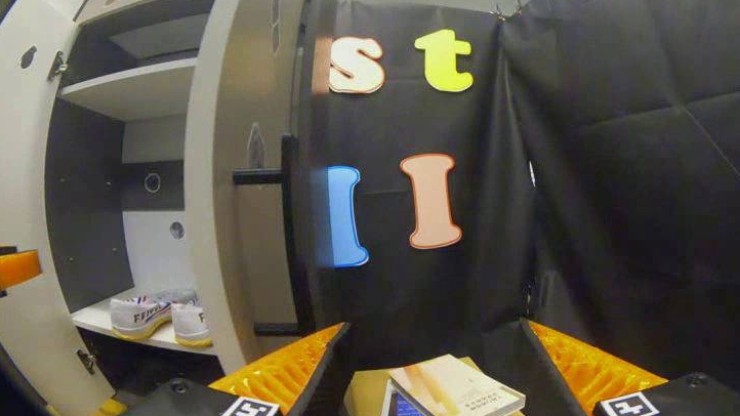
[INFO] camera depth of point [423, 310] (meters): 1.03
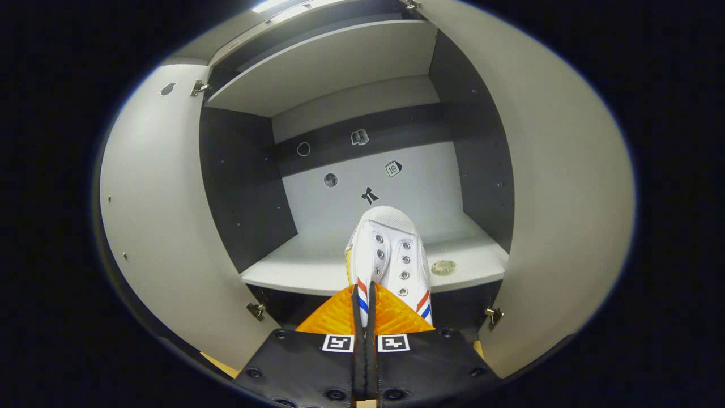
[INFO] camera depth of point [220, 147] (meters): 0.28
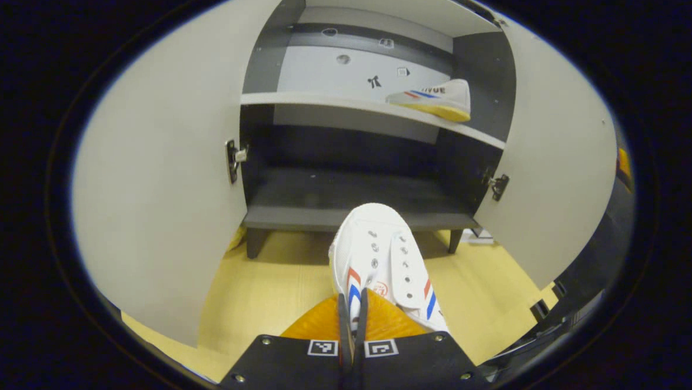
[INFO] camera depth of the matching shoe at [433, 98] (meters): 0.26
